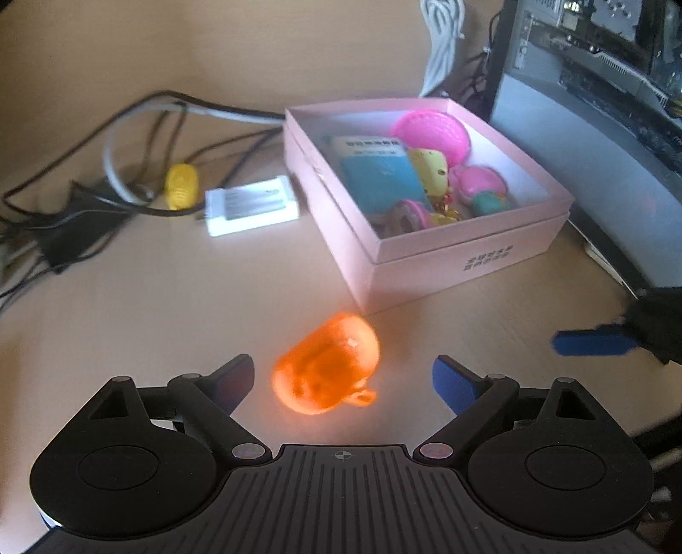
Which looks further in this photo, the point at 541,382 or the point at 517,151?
the point at 517,151

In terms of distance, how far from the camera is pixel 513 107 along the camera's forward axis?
11.71 inches

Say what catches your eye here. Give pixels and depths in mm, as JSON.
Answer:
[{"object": "wooden desk", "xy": [149, 298], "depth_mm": 214}]

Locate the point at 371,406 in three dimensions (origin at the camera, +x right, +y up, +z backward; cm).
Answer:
(1.3, -6.9, -18.1)

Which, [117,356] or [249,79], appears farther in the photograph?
[249,79]

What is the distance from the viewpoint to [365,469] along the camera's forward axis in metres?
0.058

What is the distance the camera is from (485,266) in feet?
0.768

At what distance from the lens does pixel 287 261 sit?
0.800ft

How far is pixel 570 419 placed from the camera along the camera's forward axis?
2.54 inches

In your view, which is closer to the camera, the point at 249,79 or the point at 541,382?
the point at 541,382

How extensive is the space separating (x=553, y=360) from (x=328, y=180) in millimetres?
210

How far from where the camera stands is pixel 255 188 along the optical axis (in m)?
0.281

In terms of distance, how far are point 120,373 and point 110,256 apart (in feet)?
0.408

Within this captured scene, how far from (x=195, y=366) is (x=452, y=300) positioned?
0.186 metres

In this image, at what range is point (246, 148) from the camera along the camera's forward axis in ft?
1.093

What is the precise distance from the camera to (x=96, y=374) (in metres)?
0.172

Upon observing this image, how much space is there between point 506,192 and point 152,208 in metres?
0.342

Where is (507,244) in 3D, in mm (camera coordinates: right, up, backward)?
(120, 34, -221)
